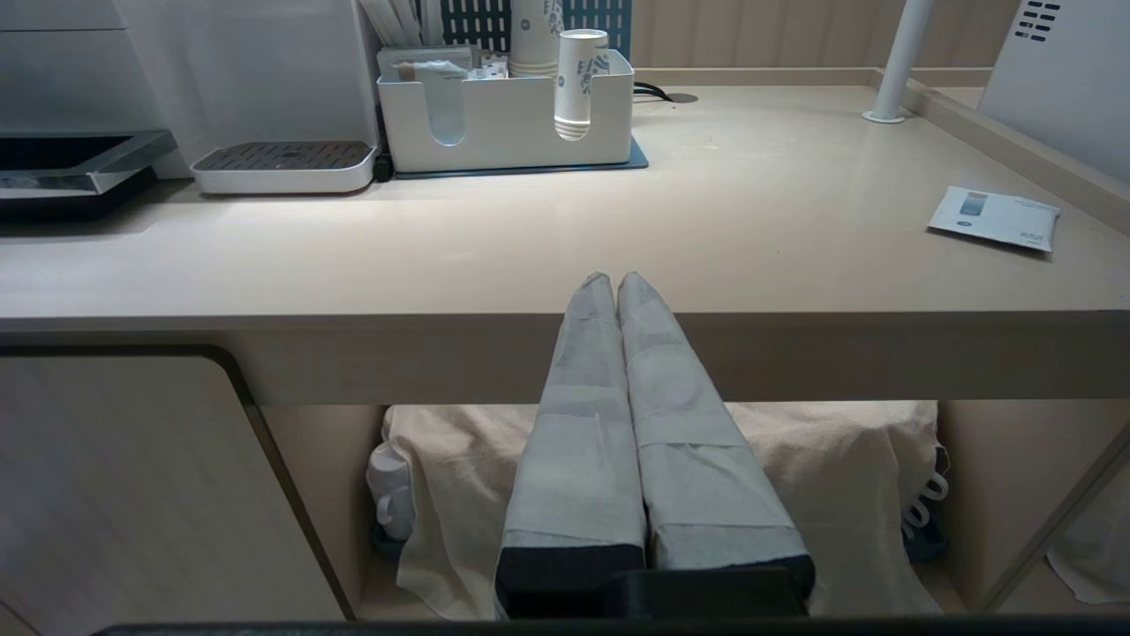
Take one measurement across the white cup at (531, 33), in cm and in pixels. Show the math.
Real size ≈ 5.8 cm
Edges: (510, 33), (560, 33)
Apparent size = 560 − 510 = 50 px
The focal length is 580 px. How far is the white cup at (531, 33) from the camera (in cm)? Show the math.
Distance from the camera = focal length × real size ÷ apparent size = 580 × 5.8 ÷ 50 = 67.3 cm
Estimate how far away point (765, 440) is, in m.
0.738
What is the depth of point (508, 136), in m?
0.651
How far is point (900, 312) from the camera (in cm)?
43.9
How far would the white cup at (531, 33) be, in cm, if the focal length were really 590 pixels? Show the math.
Distance from the camera = focal length × real size ÷ apparent size = 590 × 5.8 ÷ 50 = 68.4 cm
